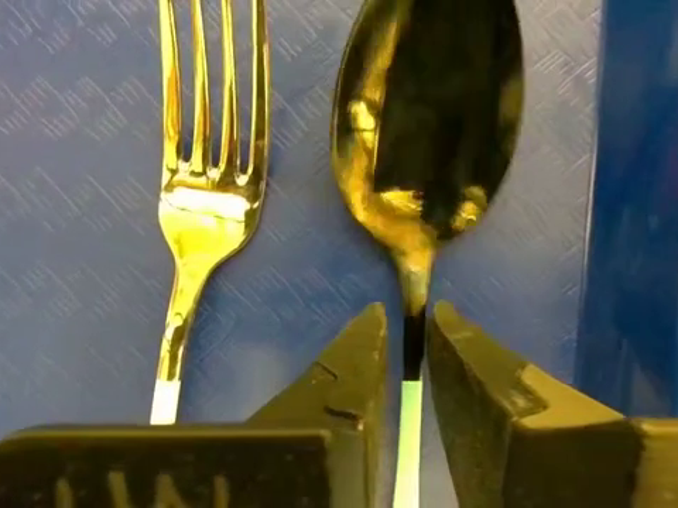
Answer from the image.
Is the gripper lined up with the fork @ column 211, row 219 to within 3 centimetres?
no
How far does the TCP still need to travel forward to reach the level of the spoon @ column 428, row 127? No need to be exact. Say it as you would aloud.
two centimetres
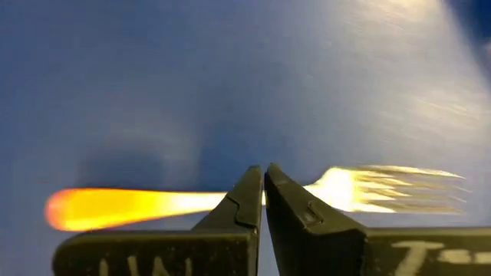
Is the gripper lined up with the fork @ column 131, row 206 to within 5 centimetres?
no
